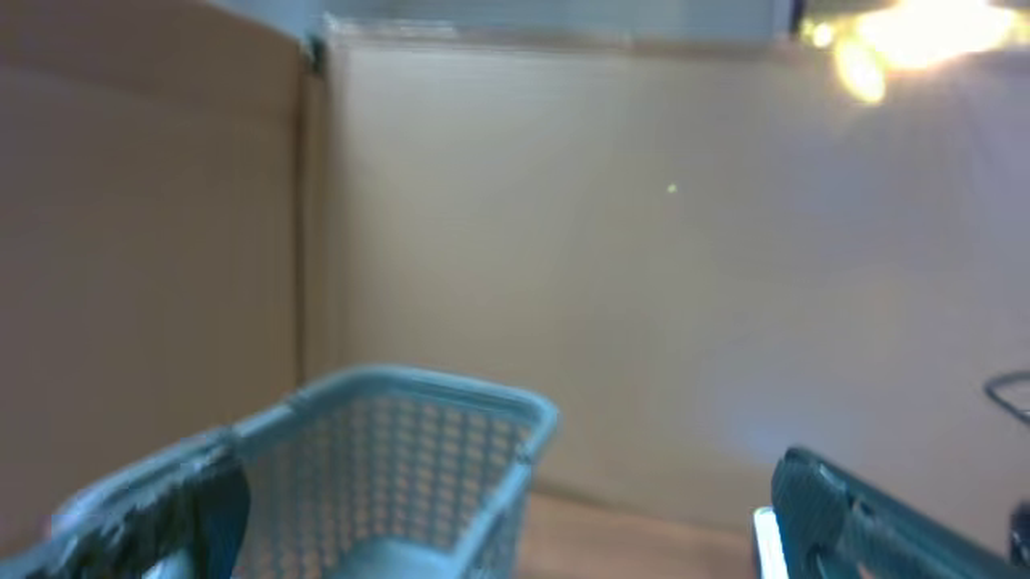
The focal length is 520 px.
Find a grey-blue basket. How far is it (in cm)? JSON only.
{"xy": [391, 455], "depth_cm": 74.3}
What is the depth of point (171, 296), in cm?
68.5
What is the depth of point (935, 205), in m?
0.717
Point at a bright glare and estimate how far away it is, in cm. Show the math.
Position in the image: (860, 71)
Endpoints: (840, 42), (879, 101)
Size in pixels = sqrt((879 - 840)**2 + (101 - 42)**2) = 71 px
Actual size ~ 9.8 cm
Distance from the camera = focal length * actual size / size in pixels = 520 * 9.8 / 71 = 71.8 cm
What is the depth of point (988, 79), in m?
0.677
